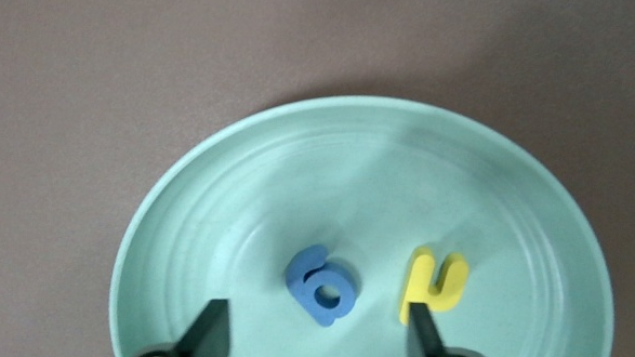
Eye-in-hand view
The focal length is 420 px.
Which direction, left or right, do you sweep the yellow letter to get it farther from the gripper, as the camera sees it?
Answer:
right
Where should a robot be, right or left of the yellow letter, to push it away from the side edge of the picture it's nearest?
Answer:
right
